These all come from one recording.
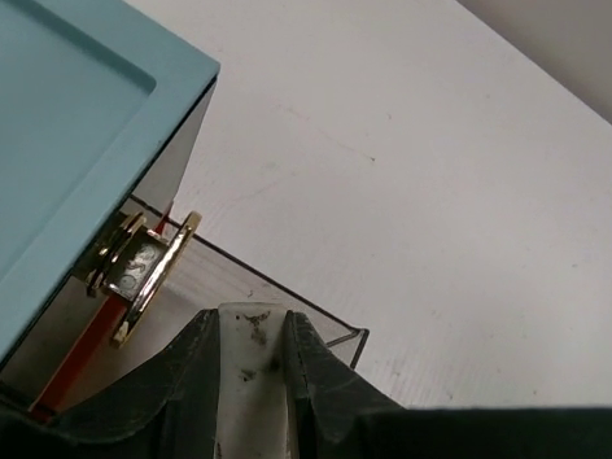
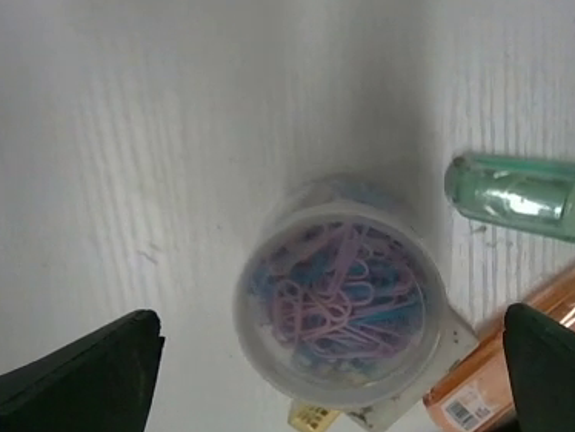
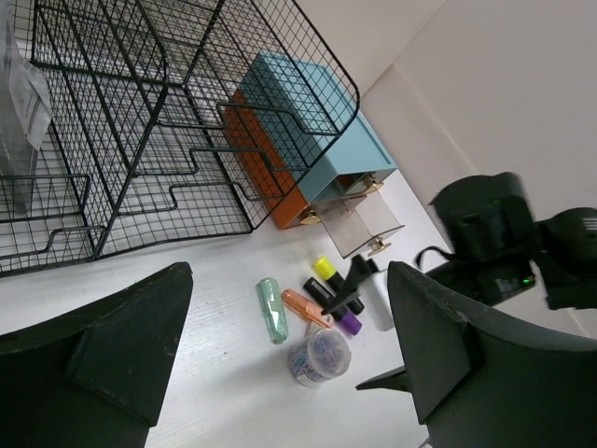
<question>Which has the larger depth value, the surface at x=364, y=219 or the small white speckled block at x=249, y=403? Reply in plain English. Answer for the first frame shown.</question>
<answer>The surface at x=364, y=219 is deeper.</answer>
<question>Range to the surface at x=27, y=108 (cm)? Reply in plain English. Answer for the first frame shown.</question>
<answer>Its depth is about 9.7 centimetres.</answer>
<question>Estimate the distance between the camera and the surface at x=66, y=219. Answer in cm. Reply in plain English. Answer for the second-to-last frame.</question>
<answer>That's 22.5 centimetres.</answer>
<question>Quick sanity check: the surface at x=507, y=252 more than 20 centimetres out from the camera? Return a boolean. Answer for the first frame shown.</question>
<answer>True</answer>
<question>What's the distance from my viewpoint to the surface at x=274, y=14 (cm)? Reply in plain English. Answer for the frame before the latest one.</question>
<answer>It's about 19.9 centimetres away.</answer>
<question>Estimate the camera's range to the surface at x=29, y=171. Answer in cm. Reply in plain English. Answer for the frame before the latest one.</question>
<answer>It's roughly 22.2 centimetres from the lens.</answer>
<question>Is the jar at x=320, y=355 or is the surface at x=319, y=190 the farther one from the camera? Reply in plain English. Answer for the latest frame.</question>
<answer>My answer is the surface at x=319, y=190.</answer>
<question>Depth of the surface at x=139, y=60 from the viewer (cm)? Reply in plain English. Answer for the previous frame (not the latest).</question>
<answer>20.8 centimetres or so.</answer>
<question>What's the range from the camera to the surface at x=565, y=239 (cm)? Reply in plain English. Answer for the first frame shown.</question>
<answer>Estimated at 35.8 centimetres.</answer>
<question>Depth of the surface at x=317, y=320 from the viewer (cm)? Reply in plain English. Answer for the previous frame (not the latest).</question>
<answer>Somewhere near 17.1 centimetres.</answer>
